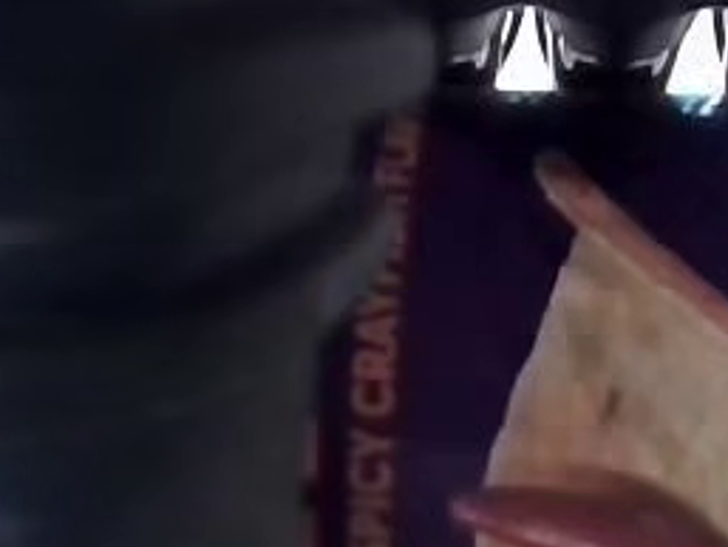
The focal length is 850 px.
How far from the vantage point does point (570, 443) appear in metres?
0.075

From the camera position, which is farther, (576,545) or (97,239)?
(576,545)

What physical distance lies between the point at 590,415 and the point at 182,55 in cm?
4.7

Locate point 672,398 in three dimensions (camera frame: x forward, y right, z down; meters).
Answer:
(0.074, 0.028, 0.011)

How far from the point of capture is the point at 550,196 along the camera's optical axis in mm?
80

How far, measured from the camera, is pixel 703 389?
74 mm

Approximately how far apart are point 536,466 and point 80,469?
39mm

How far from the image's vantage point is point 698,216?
7.7 centimetres

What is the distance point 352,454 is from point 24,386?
32 mm

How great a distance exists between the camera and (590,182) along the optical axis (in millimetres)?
79

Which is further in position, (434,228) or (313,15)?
(434,228)

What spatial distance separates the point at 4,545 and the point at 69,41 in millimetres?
34

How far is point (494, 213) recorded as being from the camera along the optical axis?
0.261ft

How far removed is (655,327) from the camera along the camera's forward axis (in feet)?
0.247

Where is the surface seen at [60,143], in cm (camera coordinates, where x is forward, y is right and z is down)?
(4.8, -1.6, -0.6)

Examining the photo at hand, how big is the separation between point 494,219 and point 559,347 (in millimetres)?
13

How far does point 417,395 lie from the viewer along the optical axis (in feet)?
0.253

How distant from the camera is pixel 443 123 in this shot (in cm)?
8.4

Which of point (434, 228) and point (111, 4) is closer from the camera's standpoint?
point (111, 4)

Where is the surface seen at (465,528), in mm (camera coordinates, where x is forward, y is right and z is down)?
(76, 9, 23)
